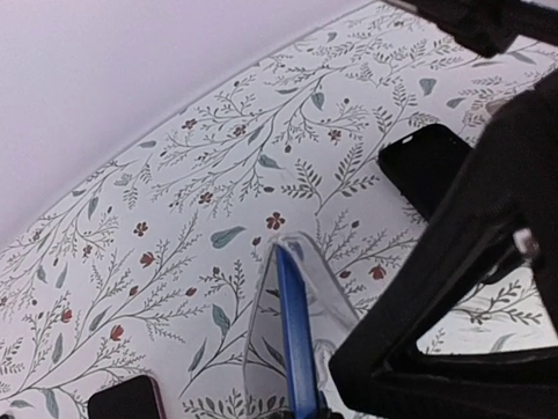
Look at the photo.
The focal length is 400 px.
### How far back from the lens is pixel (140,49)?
16.8 in

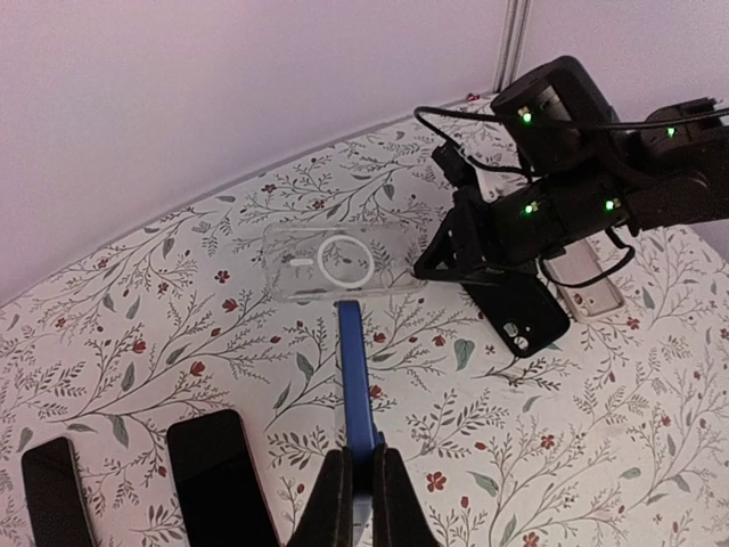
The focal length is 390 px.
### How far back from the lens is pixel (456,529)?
9.8 in

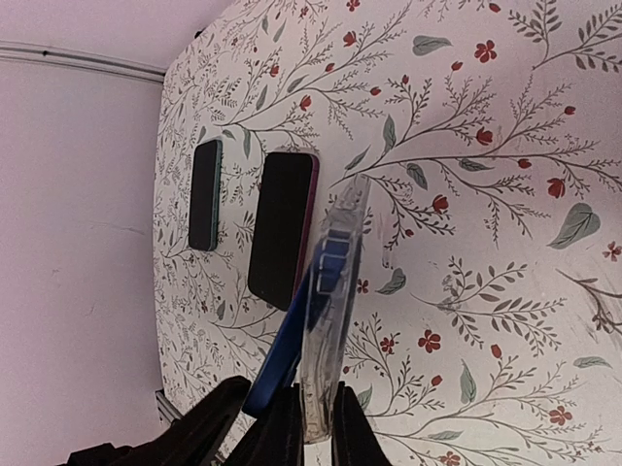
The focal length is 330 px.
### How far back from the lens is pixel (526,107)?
6.4 in

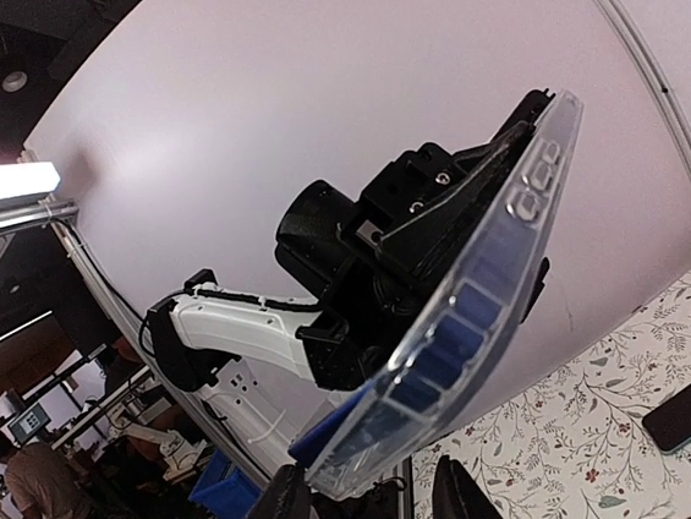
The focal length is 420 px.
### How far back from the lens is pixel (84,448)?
115.3 in

